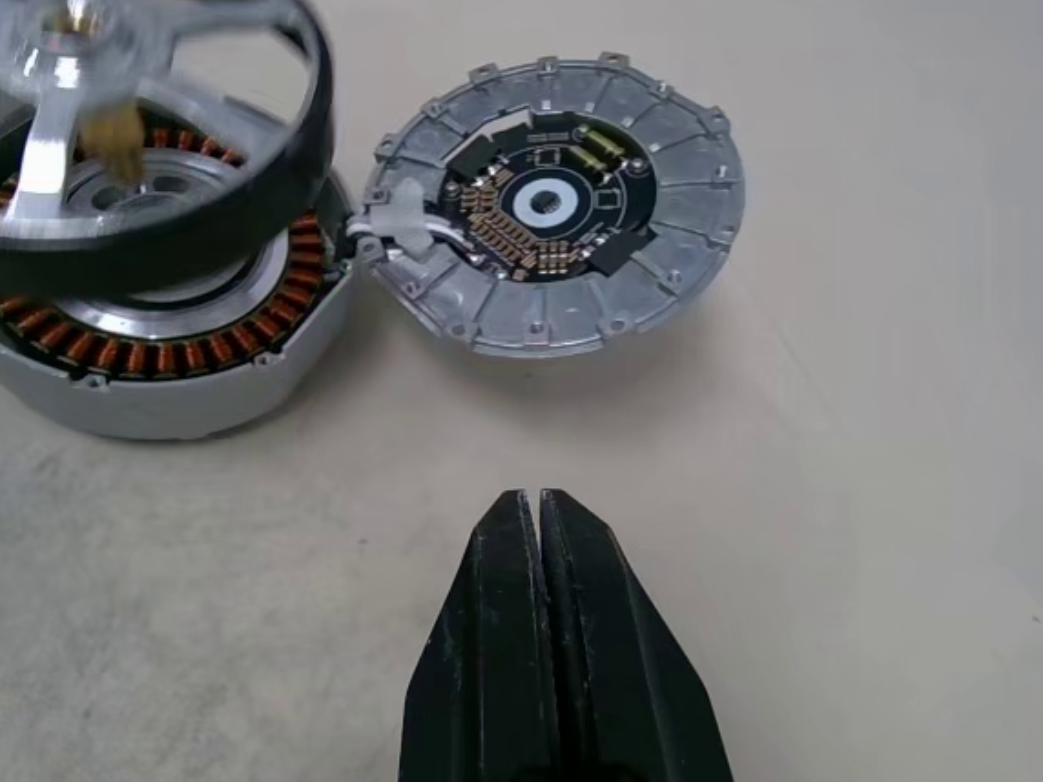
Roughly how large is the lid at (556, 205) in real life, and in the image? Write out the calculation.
Physical size ≈ 8.8 cm
Opposite edges: (353, 235), (743, 179)
Apparent size = √((743 - 353)² + (235 - 179)²) = 394 px
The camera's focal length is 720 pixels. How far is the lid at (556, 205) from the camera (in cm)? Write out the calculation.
Distance = focal length × physical size / apparent size = 720 × 8.8 / 394 = 16.1 cm
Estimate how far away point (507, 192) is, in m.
0.174
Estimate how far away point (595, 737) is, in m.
0.060
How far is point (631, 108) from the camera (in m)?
0.173
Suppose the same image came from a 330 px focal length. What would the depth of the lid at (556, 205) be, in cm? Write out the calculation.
Distance = focal length × physical size / apparent size = 330 × 8.8 / 394 = 7.4 cm
